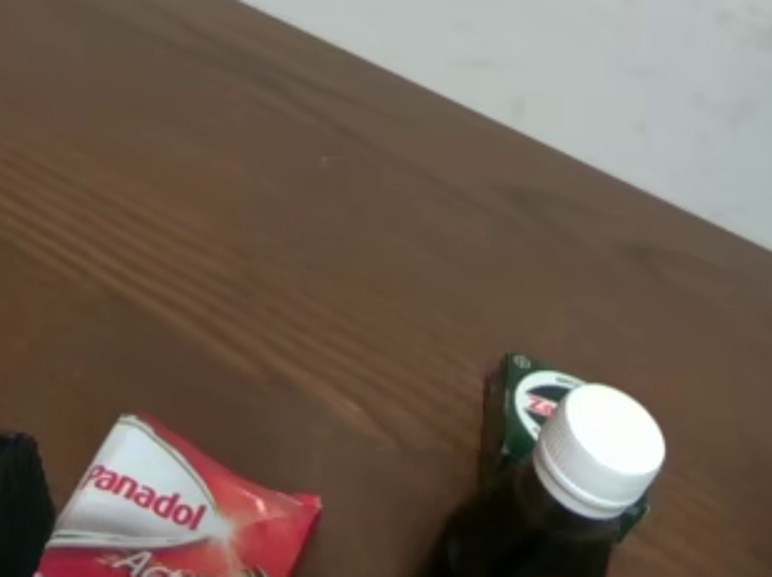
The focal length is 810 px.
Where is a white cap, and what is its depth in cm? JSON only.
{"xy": [601, 443], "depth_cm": 20.4}
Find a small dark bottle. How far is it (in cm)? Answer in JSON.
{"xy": [514, 570], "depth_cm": 21.7}
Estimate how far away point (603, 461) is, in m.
0.200
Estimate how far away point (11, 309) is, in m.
0.316
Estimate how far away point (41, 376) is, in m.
0.294
